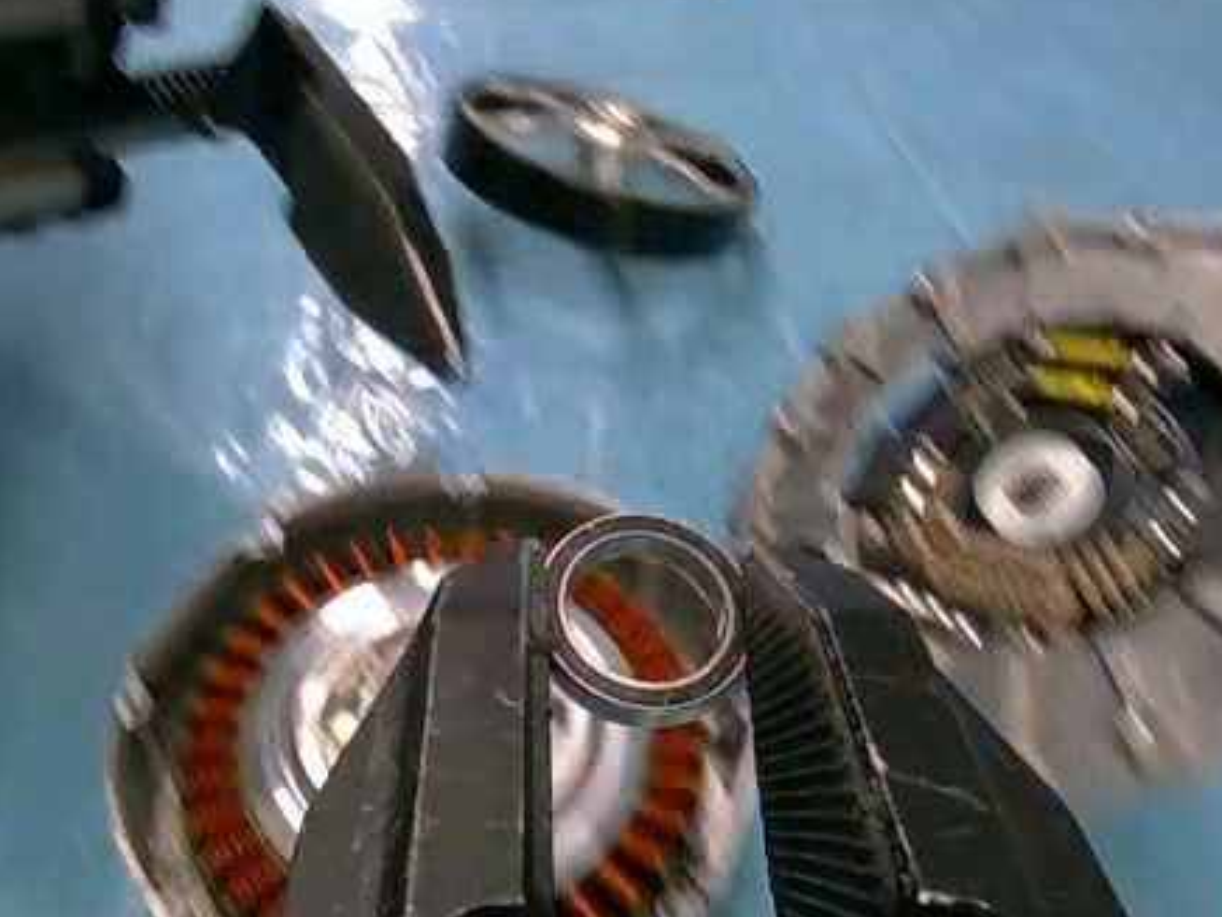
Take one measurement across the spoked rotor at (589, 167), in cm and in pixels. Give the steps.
Real size: about 8.3 cm
Endpoints: (453, 111), (741, 229)
Size in the image = sqrt((741 - 453)^2 + (229 - 111)^2) = 311 px
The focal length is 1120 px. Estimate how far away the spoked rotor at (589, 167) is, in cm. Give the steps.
Depth = focal length * real size / size in the image = 1120 * 8.3 / 311 = 29.9 cm
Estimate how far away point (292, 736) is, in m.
0.160
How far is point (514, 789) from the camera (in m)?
0.065
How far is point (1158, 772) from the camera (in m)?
0.132
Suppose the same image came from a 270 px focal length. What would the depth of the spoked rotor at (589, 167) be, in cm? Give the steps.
Depth = focal length * real size / size in the image = 270 * 8.3 / 311 = 7.2 cm
